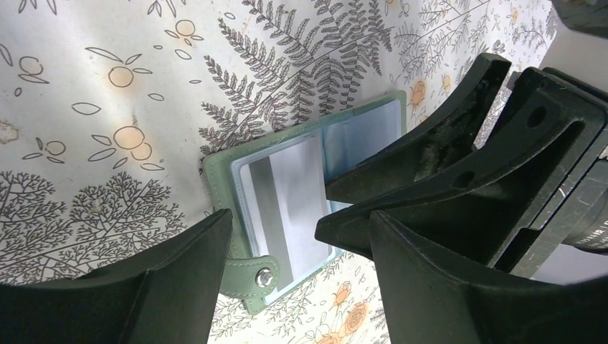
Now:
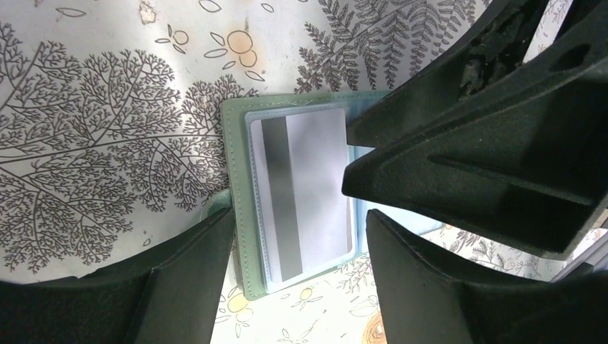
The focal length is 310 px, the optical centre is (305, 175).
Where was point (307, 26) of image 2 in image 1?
[204, 106]
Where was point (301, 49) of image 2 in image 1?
[201, 130]
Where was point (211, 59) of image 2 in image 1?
[97, 162]
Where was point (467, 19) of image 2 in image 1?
[371, 65]
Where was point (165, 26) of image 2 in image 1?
[33, 140]
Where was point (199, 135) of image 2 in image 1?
[96, 238]
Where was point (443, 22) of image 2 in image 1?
[348, 73]
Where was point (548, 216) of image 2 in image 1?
hidden
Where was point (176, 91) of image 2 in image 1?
[59, 203]
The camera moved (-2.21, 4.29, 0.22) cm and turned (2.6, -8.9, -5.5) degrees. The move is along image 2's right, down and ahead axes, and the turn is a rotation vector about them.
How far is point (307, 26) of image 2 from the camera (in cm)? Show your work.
Same point in image 1: (204, 106)
Lens distortion: small
Corrected for the turn = (204, 106) rotated by (-2.6, 8.9, 5.5) degrees = (262, 116)
Shift in y = 116 - 26 = 90 px
Pixels from centre = 116 - 175 = -59 px
Depth = (focal length · move down - pixels from centre · move ahead) / shift = (310 · 4.29 - (-59) · 0.22) / 90 = (1329.9 - (-12.98)) / 90 = 1342.88 / 90 = 14.9 cm
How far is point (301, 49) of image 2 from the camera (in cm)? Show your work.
Same point in image 1: (201, 130)
Lens distortion: small
Corrected for the turn = (201, 130) rotated by (-2.6, 8.9, 5.5) degrees = (257, 139)
Shift in y = 139 - 49 = 90 px
Pixels from centre = 139 - 175 = -36 px
Depth = (focal length · move down - pixels from centre · move ahead) / shift = (310 · 4.29 - (-36) · 0.22) / 90 = (1329.9 - (-7.92)) / 90 = 1337.82 / 90 = 14.9 cm
